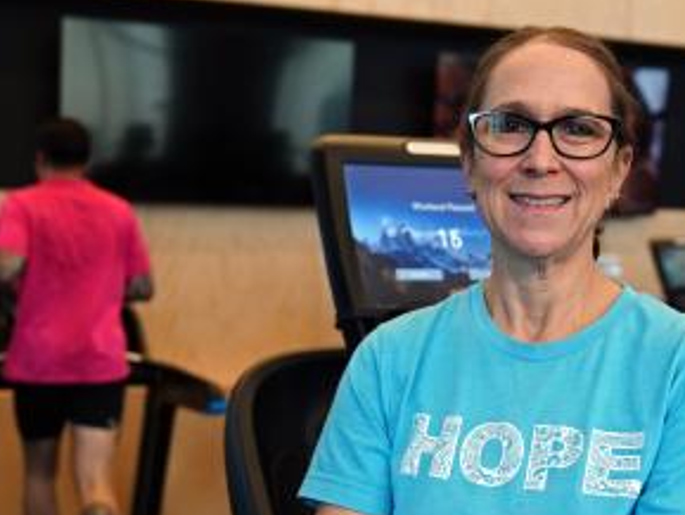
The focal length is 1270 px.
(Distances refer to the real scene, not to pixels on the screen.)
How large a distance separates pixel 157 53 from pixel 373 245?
3.01 m

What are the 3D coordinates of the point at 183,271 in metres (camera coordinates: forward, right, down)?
(5.30, -0.66, 0.06)

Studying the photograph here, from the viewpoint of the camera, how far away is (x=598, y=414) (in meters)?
1.38

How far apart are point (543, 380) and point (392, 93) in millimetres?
4455

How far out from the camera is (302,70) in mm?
5407

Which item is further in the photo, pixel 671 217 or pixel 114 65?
pixel 671 217

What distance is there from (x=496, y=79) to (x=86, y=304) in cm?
259

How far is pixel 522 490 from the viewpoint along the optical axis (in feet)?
4.50

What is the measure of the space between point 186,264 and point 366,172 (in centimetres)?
297

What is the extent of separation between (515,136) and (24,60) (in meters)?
3.97

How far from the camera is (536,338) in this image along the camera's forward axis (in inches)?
59.3

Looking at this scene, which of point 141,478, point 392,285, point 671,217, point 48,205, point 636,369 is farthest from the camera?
point 671,217

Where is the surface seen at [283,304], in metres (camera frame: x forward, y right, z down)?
(5.49, -0.26, 0.21)

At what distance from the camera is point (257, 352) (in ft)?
17.8

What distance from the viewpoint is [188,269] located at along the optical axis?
17.4ft

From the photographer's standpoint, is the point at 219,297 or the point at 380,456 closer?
the point at 380,456

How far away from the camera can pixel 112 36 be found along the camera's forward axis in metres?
5.08

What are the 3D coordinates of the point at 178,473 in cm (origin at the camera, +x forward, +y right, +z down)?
(522, -67, 89)

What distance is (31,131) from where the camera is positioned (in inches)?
202

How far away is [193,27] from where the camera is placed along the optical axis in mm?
5230

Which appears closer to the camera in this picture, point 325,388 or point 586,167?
point 586,167

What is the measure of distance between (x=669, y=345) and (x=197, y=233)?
13.3 feet

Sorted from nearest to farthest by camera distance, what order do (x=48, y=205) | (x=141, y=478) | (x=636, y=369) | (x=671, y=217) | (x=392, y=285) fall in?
(x=636, y=369) < (x=392, y=285) < (x=48, y=205) < (x=141, y=478) < (x=671, y=217)
